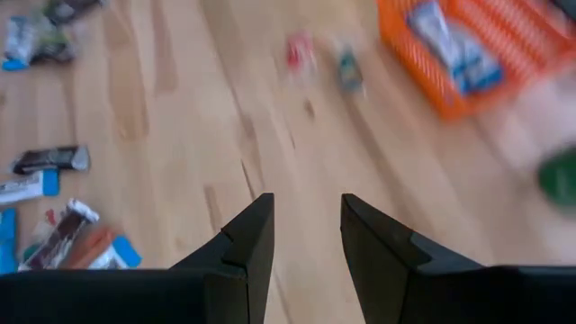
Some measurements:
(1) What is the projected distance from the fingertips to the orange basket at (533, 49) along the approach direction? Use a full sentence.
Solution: The forward offset of the orange basket at (533, 49) from the gripper's fingertips along the gripper's axis is 0.188 metres.
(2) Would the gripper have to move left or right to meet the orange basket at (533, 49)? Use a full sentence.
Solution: Relative to my fingers, the orange basket at (533, 49) is on my right.
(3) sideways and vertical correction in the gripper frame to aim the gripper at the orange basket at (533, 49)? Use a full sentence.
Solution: In the gripper's own frame, pointing the fingers straight at the orange basket at (533, 49) calls for a shift of 0.213 metres right and 0.057 metres up.
